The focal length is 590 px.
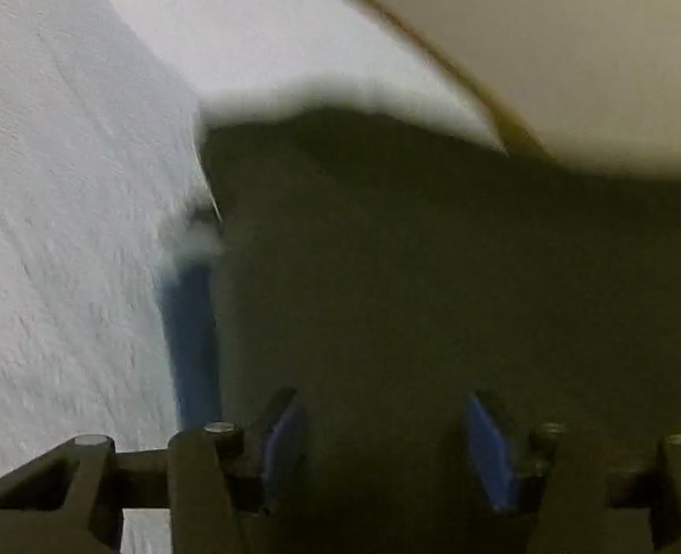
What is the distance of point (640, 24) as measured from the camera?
1008mm

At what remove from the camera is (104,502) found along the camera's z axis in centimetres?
8.2

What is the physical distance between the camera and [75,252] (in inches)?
13.81

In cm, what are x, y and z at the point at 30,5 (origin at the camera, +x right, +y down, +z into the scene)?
(-29.5, -25.0, 45.5)

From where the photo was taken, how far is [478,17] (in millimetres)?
1296

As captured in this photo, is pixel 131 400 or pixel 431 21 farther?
pixel 431 21

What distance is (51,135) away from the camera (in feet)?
1.28

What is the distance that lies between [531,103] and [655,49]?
14.05 inches

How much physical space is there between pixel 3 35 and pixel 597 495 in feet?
1.80

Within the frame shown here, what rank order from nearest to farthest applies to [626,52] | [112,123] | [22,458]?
[22,458] < [112,123] < [626,52]

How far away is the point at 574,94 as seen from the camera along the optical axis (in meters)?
1.22

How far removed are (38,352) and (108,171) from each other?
138 millimetres

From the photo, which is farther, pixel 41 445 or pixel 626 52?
pixel 626 52

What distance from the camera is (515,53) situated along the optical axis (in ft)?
4.19

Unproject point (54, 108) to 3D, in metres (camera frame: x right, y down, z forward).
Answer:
(-0.222, -0.128, 0.404)

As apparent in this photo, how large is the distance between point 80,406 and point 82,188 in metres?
0.15

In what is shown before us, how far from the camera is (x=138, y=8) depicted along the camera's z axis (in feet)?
1.56
